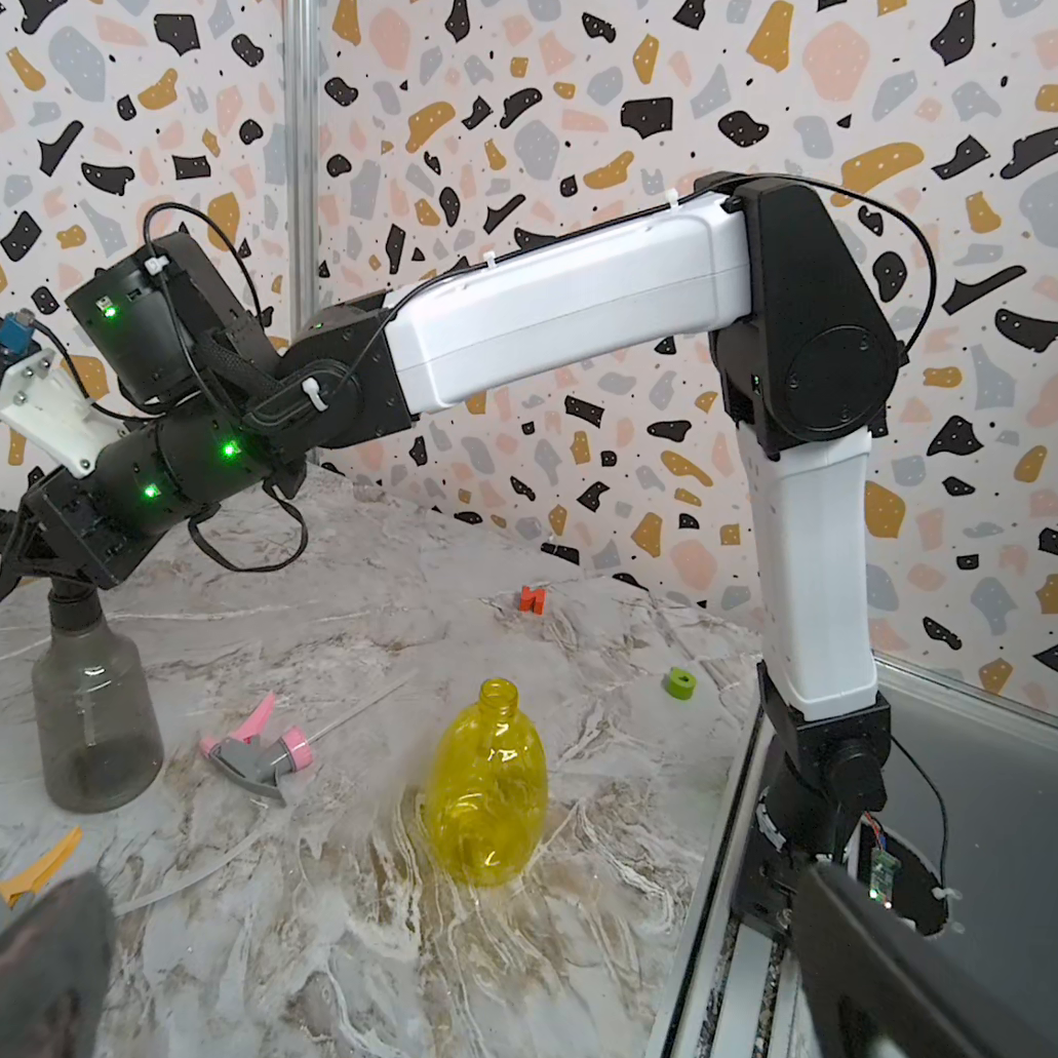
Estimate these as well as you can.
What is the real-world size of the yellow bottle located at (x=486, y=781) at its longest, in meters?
0.130 m
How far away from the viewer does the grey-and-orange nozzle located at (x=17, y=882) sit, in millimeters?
445 mm
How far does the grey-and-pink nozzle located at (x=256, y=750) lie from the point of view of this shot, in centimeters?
55.8 cm
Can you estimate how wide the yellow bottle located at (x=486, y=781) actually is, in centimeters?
8.5 cm
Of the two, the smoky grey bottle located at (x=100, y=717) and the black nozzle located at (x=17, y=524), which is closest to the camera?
the black nozzle
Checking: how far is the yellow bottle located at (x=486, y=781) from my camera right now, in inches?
18.3 in
